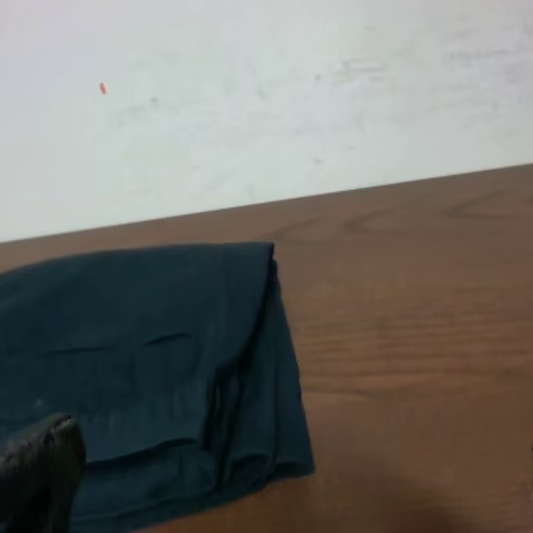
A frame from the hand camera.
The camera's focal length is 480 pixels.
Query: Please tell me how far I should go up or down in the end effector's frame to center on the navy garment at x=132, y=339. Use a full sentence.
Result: For the arm to point straight at the navy garment at x=132, y=339, its up/down shift in the end effector's frame is 111 millimeters down.
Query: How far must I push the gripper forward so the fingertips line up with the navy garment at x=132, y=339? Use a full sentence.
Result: Along where the gripper points, the separation between its tips and the navy garment is 193 millimeters.
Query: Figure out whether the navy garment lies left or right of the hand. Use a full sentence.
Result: Aligning the TCP with the navy garment requires a shift to the left.
